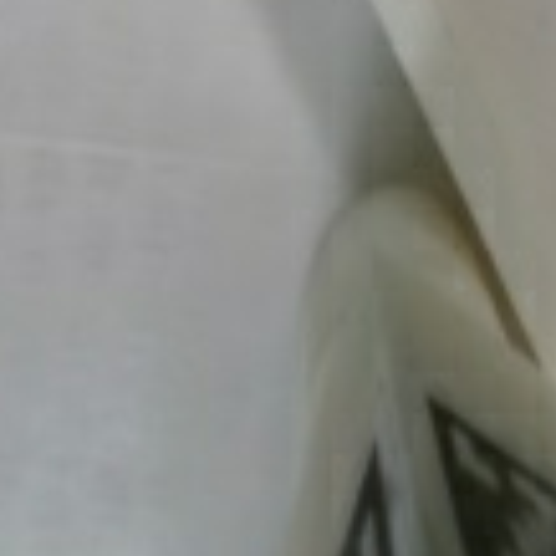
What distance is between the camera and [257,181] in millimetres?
140

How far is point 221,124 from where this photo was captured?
0.453 feet

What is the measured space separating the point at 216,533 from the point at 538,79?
7.6cm

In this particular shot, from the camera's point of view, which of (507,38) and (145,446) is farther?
(145,446)

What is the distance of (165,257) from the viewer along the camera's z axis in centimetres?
14.3

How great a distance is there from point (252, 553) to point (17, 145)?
5.7 cm

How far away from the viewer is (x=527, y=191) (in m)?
0.111

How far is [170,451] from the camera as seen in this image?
0.149 metres

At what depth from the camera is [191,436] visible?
0.488ft

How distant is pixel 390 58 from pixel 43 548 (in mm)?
73

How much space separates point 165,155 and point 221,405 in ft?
0.089

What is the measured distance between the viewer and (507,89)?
0.109 m

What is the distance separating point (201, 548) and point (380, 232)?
5.8 centimetres

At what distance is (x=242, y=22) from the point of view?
0.135 meters

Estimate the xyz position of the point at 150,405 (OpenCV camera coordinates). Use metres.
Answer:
(-0.022, 0.013, 0.148)

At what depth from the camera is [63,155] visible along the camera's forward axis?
0.140 metres

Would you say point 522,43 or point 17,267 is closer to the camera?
point 522,43

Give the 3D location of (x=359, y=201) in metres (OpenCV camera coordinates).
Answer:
(0.014, -0.007, 0.137)

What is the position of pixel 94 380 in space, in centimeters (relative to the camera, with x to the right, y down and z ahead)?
(-3.2, 1.0, 14.7)

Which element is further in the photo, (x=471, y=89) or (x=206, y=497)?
(x=206, y=497)
